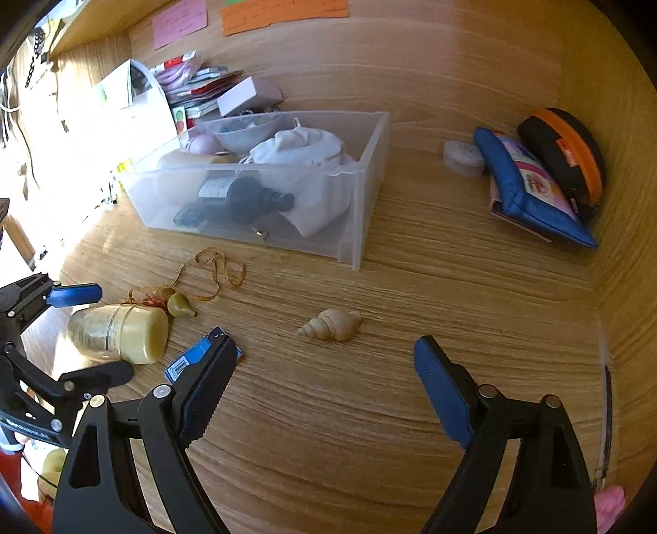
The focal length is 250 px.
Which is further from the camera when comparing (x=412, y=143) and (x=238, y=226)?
(x=412, y=143)

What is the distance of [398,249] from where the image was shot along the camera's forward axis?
0.194 metres

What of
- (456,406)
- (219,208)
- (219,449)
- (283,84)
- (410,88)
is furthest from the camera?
(283,84)

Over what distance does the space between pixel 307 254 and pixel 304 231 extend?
2.5 centimetres

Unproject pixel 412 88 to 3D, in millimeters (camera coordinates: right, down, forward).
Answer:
(121, -257, 269)

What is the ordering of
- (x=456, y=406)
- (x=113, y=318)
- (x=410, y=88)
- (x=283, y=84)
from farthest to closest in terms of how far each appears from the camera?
(x=283, y=84)
(x=410, y=88)
(x=113, y=318)
(x=456, y=406)

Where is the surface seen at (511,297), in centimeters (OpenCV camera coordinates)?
(14.3, 1.8, 15.6)

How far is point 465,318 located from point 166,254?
0.838 feet

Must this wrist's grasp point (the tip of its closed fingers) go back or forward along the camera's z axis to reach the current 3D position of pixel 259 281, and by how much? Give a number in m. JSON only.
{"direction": "forward", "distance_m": 0.051}

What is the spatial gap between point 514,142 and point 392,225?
0.663ft

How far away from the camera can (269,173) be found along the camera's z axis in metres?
0.144

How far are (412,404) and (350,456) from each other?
42 mm

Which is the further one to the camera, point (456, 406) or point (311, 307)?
point (311, 307)

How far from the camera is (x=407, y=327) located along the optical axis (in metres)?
0.149

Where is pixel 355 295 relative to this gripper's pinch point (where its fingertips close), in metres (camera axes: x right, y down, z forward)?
(0.019, -0.022, 0.038)

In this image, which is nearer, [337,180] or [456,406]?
[456,406]

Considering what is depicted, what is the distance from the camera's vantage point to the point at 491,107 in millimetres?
240

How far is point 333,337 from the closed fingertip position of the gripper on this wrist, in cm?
1.5

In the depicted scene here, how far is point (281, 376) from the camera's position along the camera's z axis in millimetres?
132

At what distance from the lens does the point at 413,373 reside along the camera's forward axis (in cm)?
12.8

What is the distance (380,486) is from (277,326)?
0.363 ft

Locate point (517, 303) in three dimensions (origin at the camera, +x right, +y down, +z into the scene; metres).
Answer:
(0.146, 0.023, 0.151)

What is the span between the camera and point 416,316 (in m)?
0.154

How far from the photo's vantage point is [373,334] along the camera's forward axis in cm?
14.8

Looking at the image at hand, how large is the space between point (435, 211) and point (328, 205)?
0.133 metres

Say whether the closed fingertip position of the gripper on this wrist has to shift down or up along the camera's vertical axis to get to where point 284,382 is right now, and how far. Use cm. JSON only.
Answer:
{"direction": "down", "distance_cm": 2.3}

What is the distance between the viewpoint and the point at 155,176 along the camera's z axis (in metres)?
0.170
